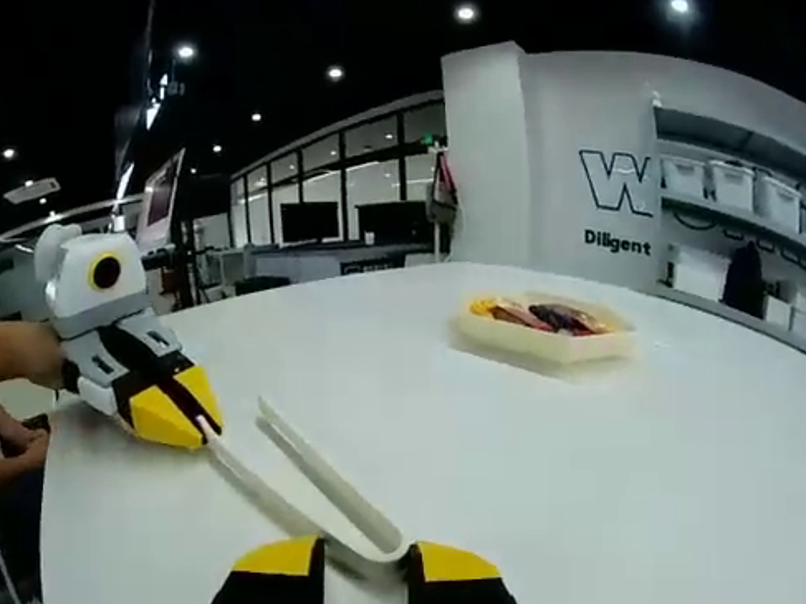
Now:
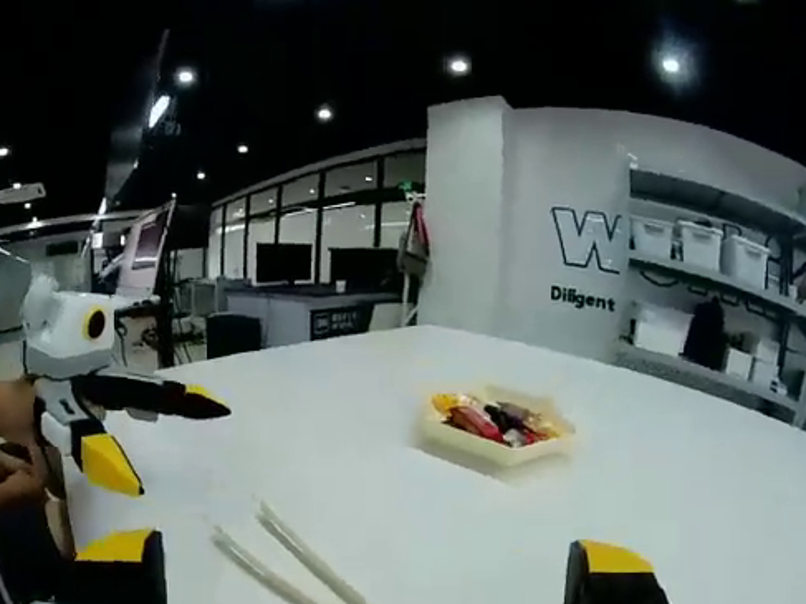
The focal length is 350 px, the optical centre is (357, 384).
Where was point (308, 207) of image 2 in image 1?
[331, 170]
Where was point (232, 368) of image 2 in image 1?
[260, 301]
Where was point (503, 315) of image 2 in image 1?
[538, 261]
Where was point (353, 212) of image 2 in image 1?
[377, 172]
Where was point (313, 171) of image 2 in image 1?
[332, 132]
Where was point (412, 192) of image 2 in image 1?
[435, 146]
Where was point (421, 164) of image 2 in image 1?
[440, 115]
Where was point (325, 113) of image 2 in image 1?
[335, 73]
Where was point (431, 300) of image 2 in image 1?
[463, 248]
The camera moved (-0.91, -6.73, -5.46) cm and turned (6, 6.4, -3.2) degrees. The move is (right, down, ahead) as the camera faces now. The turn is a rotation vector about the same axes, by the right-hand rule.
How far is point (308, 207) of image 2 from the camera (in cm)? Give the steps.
Match in image 1: (331, 170)
Lens distortion: too large to triangulate
Depth by eye ≈ 430.4 cm
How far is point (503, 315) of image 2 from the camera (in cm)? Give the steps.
Match in image 1: (538, 261)
Lens distortion: too large to triangulate
Depth by eye ≈ 257.6 cm
